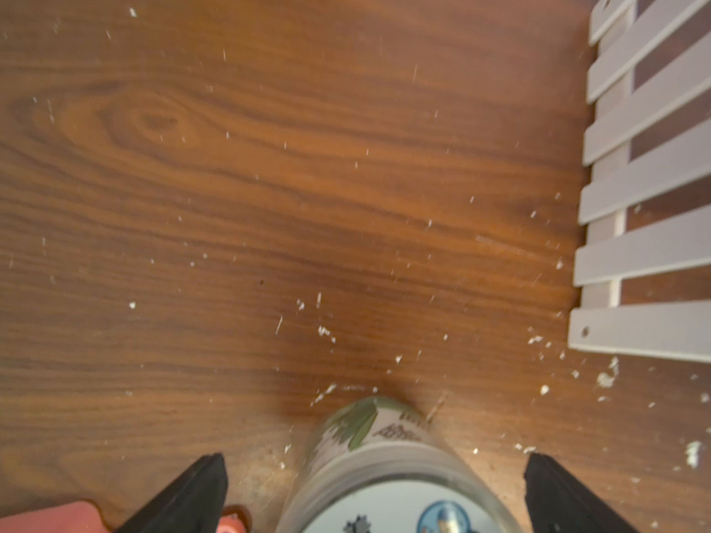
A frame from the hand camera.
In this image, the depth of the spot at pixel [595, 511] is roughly 2.5 in.
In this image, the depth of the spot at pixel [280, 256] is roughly 6.9 in.
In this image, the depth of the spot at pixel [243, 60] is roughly 7.6 in.
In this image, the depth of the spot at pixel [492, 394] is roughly 6.6 in.
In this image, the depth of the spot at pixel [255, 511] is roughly 6.1 in.
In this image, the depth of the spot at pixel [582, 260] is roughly 7.0 in.
